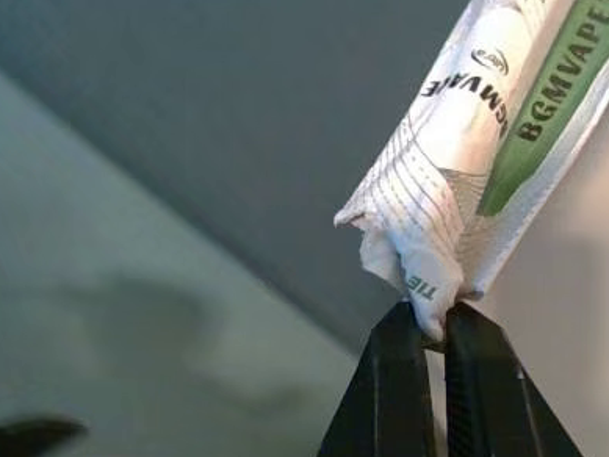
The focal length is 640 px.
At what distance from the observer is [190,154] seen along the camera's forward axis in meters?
0.314

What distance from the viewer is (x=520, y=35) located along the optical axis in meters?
0.107

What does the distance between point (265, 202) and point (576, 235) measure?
0.171 metres

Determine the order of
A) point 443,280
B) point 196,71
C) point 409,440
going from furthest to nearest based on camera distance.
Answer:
point 196,71, point 443,280, point 409,440

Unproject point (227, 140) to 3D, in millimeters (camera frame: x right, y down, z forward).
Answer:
(-37, -43, 314)

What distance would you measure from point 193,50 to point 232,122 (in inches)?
1.50

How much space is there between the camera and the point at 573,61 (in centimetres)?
11.8

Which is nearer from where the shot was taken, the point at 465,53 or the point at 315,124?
the point at 465,53

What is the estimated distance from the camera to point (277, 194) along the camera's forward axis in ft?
1.103

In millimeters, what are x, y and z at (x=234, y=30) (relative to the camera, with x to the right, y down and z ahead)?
(-31, -88, 290)

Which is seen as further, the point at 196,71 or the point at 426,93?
the point at 196,71

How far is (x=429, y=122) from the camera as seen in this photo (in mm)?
102

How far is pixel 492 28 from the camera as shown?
107 millimetres

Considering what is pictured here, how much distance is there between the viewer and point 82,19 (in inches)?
10.73

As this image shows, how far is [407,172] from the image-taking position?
99mm

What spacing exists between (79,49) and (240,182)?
9.4cm

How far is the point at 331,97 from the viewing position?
320 mm

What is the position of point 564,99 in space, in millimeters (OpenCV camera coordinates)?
(50, -25, 117)

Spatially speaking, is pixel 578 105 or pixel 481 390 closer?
pixel 481 390

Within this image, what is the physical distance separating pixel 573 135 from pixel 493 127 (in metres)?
0.026

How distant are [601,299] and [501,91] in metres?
0.238

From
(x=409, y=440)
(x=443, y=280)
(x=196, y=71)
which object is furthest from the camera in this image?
(x=196, y=71)
